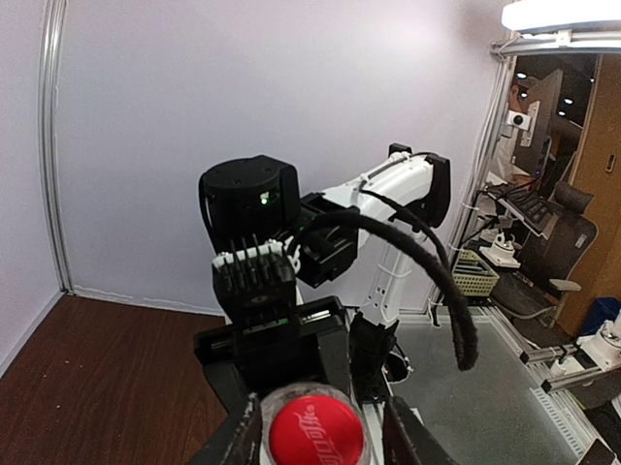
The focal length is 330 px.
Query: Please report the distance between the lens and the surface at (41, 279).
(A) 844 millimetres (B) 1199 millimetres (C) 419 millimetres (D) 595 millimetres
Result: (D) 595 millimetres
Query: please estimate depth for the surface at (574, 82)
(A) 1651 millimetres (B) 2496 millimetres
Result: (B) 2496 millimetres
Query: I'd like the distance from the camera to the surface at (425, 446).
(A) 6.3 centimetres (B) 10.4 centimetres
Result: (A) 6.3 centimetres
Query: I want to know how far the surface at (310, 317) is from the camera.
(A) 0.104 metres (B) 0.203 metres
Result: (B) 0.203 metres
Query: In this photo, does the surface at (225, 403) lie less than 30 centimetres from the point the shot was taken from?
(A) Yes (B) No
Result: (A) Yes
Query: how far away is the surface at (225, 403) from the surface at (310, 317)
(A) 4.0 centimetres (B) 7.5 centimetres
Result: (B) 7.5 centimetres
